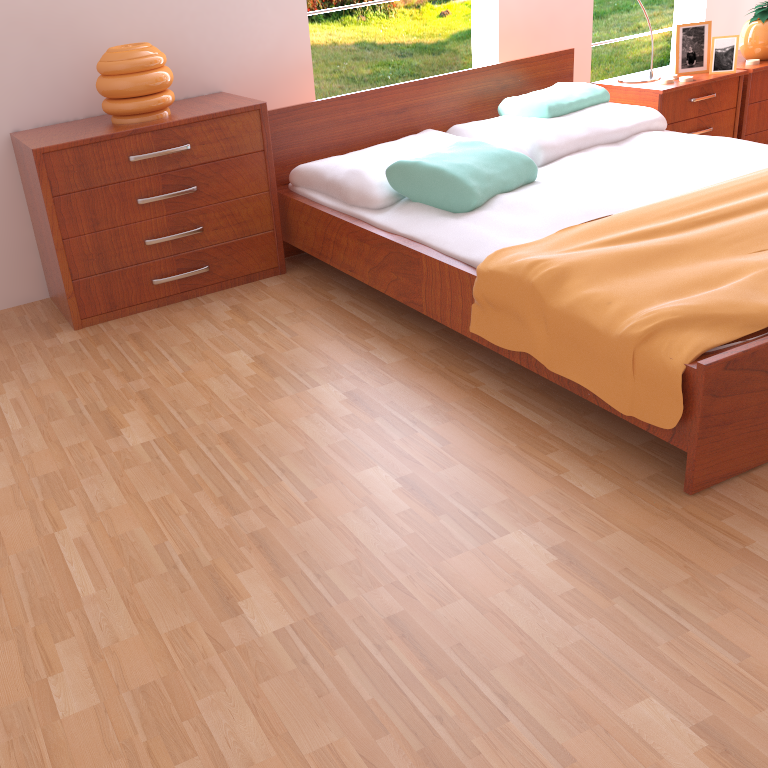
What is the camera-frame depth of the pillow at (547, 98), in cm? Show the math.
Edge pixels: (502, 115), (602, 86)
Real span across the line of sight ≈ 40.2 cm
Span in pixels = √((602 - 502)² + (115 - 86)²) = 104 px
Focal length ≈ 890 px
Distance from the camera = focal length · real span / span in pixels = 890 · 40.2 / 104 = 344.0 cm
